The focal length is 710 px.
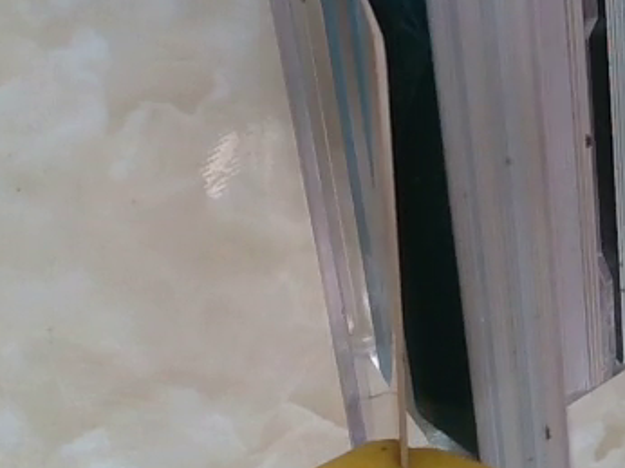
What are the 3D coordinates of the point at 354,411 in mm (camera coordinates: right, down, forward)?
(12, 48, 196)

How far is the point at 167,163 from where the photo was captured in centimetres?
16.4

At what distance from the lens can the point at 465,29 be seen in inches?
4.00

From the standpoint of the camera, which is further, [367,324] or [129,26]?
[367,324]

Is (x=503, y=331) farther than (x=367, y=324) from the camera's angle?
No

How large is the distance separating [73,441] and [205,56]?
9.3 cm

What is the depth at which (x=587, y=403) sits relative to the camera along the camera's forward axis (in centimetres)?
22.5

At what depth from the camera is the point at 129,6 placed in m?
0.15

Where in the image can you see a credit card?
[389, 243]

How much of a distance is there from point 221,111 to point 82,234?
1.59 inches

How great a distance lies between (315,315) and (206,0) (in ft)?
0.26

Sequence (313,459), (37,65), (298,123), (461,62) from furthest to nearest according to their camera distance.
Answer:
(313,459) → (298,123) → (37,65) → (461,62)

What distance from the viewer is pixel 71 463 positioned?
174mm

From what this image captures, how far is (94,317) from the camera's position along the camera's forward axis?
167mm

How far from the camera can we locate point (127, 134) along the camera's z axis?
0.525ft

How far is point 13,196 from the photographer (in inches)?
6.15

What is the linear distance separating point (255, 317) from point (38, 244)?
0.05m

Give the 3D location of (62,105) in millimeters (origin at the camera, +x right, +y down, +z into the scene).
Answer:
(-52, -27, 155)

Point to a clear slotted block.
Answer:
[551, 134]
